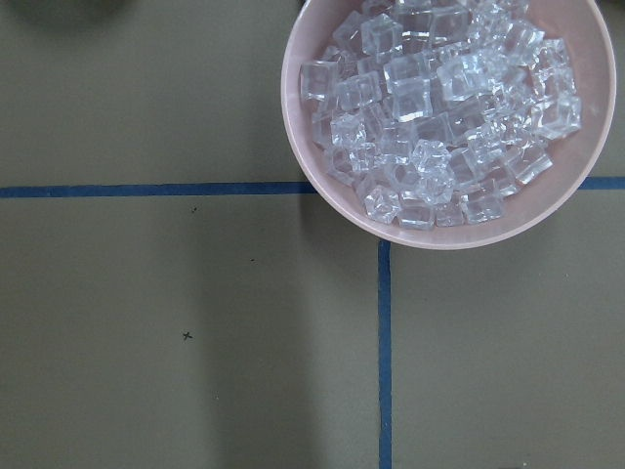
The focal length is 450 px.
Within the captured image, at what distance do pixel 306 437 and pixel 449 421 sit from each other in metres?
0.119

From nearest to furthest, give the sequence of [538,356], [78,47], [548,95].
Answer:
[548,95]
[538,356]
[78,47]

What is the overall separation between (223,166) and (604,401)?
0.366 meters

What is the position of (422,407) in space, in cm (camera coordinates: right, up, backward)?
(8.9, -14.4, -37.2)

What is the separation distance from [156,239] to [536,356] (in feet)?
1.081

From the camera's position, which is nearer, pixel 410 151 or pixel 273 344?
pixel 410 151

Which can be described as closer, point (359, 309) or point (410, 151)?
point (410, 151)

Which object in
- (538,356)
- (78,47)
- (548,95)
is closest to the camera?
(548,95)

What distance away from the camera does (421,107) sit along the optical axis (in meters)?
0.305

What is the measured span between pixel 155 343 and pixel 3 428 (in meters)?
0.160

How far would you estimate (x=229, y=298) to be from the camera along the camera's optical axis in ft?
1.255

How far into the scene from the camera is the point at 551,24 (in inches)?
11.82

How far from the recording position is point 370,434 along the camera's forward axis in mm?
375

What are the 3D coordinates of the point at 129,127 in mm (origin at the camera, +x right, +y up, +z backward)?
(-158, 91, -388)

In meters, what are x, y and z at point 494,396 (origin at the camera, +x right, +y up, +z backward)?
(0.147, -0.133, -0.368)

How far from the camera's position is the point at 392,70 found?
0.311 meters

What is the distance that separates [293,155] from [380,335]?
0.546 feet

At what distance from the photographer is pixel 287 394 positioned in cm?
37.9

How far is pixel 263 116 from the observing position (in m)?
0.380

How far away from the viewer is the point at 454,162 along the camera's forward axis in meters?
0.310

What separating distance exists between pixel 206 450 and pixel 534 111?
14.53 inches

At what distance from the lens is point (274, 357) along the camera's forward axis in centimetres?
38.0
